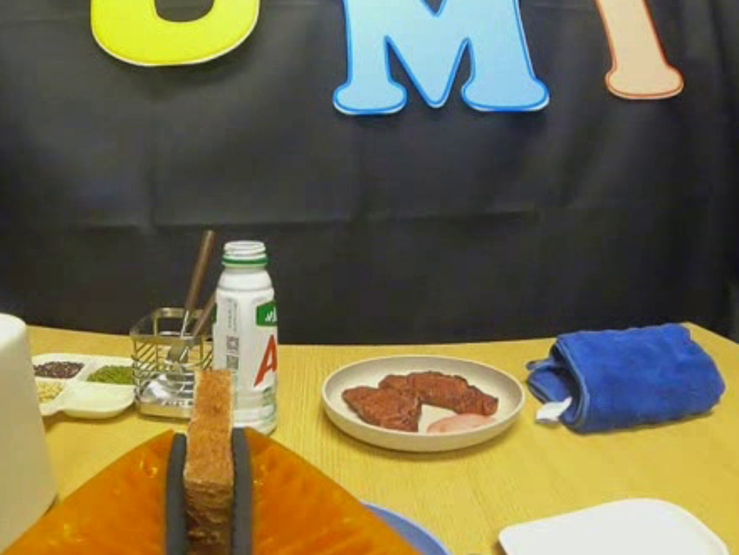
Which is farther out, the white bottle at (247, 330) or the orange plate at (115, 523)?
The white bottle
